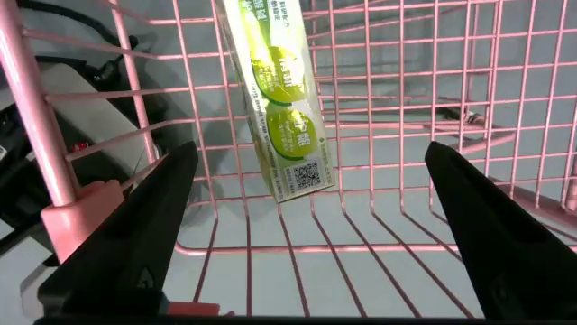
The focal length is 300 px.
Compare the surface at (334, 309) with the surface at (29, 297): which one is closer to the camera? Answer: surface at (29, 297)
